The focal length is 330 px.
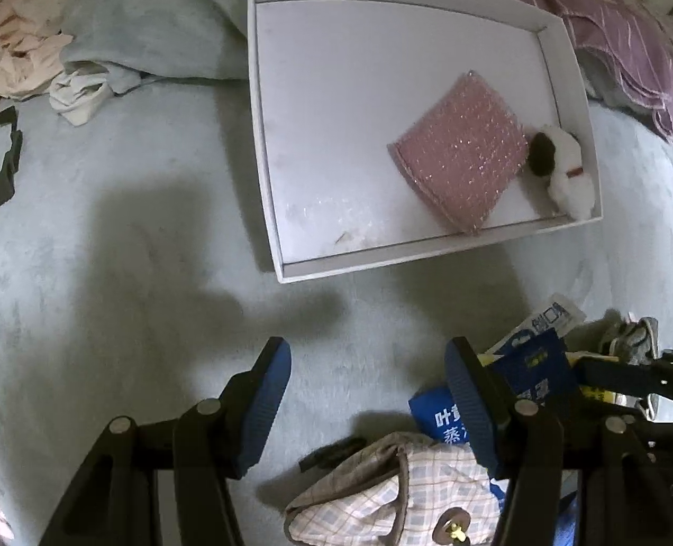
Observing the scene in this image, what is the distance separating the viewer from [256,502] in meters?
0.154

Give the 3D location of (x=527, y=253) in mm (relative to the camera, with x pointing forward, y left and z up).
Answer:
(217, -145, 14)

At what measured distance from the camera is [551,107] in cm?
21.8

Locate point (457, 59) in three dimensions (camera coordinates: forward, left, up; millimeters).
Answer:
(197, -90, 164)

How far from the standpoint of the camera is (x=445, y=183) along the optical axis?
199 millimetres

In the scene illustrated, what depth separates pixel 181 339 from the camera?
17.8cm

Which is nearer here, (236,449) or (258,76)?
(236,449)

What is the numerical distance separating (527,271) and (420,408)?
13.0 cm

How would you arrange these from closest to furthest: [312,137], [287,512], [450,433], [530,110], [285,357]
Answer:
1. [285,357]
2. [287,512]
3. [450,433]
4. [312,137]
5. [530,110]

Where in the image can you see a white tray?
(266,127)

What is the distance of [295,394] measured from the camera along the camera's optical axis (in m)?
0.177

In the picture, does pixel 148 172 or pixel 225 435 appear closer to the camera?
pixel 225 435

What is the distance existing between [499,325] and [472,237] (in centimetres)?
6.4

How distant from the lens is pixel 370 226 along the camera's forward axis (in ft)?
0.666

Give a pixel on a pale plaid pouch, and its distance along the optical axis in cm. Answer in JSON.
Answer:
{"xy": [396, 502], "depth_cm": 13.0}

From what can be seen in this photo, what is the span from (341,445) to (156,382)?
11.7 cm

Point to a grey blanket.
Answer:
(157, 11)

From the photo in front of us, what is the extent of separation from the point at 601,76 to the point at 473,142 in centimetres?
26.8

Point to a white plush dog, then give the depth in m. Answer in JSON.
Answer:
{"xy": [570, 168], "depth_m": 0.192}

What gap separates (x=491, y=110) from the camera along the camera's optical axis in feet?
0.638

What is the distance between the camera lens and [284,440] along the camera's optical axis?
6.61 inches

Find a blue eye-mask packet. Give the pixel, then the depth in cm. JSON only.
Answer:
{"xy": [533, 375], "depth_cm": 14.8}
